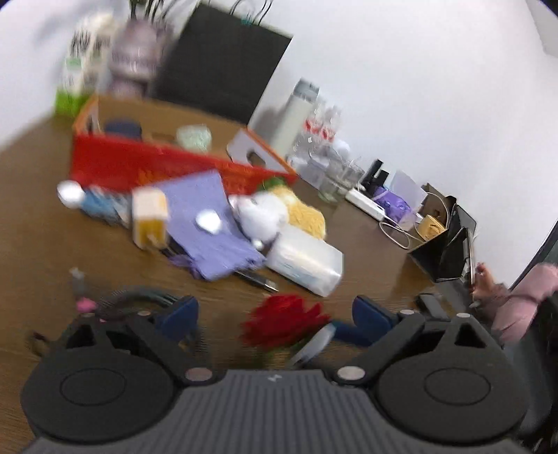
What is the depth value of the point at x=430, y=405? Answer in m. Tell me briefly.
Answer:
The depth of the point at x=430, y=405 is 0.041 m.
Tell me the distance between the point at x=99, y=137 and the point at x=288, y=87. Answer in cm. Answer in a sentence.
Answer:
In the real scene, the point at x=99, y=137 and the point at x=288, y=87 are separated by 61.5 cm, point to point.
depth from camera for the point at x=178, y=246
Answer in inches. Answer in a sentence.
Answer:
The camera sees the point at x=178, y=246 at a depth of 9.6 in.
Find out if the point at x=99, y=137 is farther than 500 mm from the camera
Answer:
No
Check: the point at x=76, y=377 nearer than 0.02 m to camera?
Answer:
No
